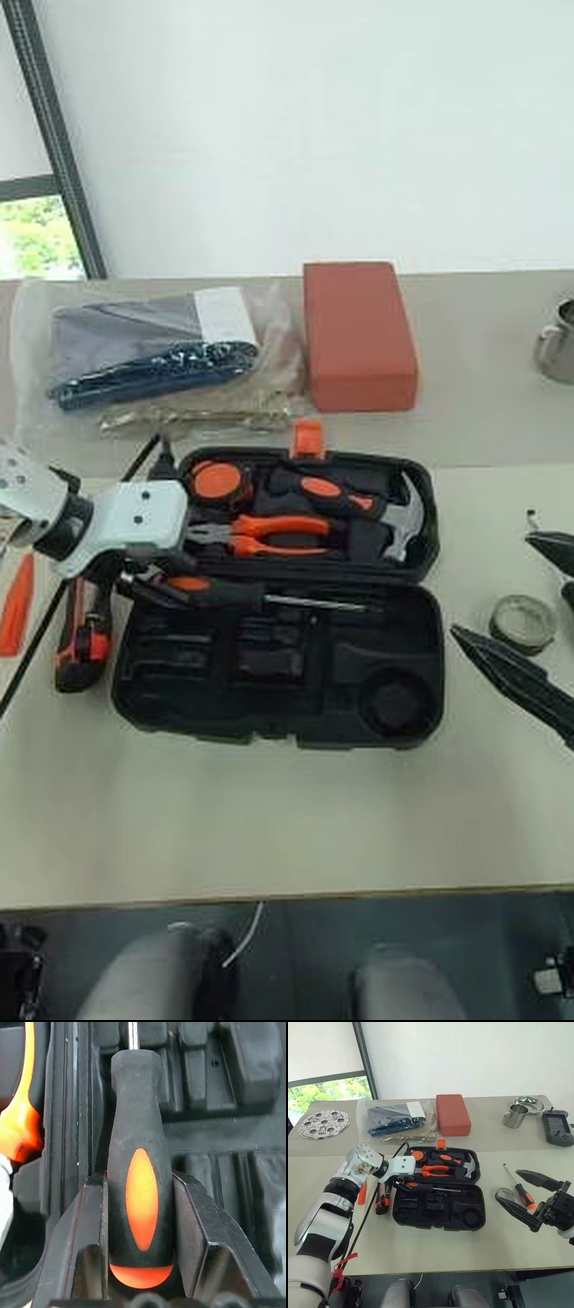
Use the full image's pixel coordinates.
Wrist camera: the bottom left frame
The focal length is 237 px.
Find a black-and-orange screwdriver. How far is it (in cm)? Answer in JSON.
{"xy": [139, 1177], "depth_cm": 7.5}
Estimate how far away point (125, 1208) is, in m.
0.074
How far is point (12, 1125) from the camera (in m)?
0.107
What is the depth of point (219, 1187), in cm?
10.5
